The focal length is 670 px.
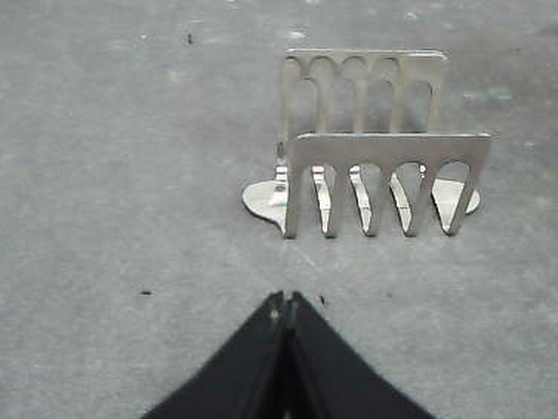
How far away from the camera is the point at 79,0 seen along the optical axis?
514mm

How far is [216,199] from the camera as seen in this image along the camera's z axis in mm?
325

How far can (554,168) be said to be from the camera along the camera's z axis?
361mm

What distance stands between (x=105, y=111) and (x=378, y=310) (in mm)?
204

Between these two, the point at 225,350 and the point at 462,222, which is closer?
the point at 225,350

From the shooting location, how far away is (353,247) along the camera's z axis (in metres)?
0.30

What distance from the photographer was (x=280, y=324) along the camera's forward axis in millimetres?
114

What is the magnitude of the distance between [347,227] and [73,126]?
0.17m

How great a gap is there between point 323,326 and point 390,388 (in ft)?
0.07

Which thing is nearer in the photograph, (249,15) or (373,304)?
(373,304)

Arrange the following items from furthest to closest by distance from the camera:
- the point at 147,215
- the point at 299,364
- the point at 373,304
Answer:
the point at 147,215 → the point at 373,304 → the point at 299,364

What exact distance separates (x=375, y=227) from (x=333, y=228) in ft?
0.07

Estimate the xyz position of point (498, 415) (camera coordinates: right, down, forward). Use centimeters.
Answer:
(7.6, 7.1, 23.8)

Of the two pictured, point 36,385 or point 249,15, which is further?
point 249,15

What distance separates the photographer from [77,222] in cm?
30.8

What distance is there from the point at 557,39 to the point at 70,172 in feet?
1.20

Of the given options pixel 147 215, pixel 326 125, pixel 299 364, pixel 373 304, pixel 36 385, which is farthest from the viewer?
pixel 326 125

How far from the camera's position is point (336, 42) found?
47.6 centimetres

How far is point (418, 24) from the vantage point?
1.661ft

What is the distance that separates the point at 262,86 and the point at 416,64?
116 mm

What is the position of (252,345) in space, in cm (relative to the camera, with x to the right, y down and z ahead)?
(-0.4, 2.1, 10.6)

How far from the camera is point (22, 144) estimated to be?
1.168ft

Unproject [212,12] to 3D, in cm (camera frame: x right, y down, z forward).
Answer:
(-5.1, -15.1, 50.8)
